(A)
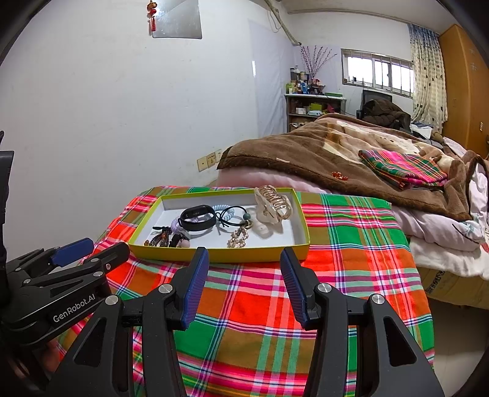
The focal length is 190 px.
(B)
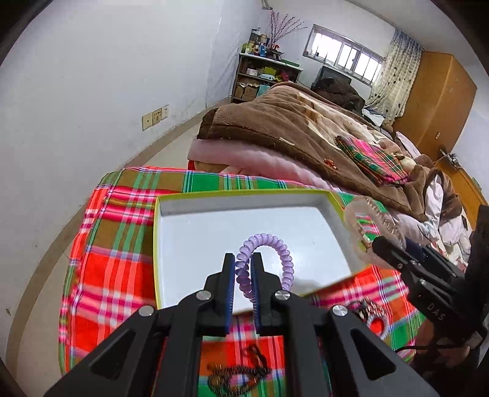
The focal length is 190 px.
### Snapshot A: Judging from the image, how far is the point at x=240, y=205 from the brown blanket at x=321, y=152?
They're about 41.0 cm apart.

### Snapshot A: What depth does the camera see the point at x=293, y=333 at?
16.5 cm, roughly.

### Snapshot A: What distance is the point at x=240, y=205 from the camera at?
Estimated at 37.5 cm.

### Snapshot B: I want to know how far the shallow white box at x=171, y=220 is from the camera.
The shallow white box at x=171, y=220 sits about 24.1 cm away.

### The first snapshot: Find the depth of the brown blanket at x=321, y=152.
Roughly 60.7 cm.

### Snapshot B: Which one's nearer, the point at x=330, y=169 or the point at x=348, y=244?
The point at x=348, y=244 is nearer the lens.

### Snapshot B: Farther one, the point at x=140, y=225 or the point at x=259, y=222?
The point at x=259, y=222 is the more distant one.

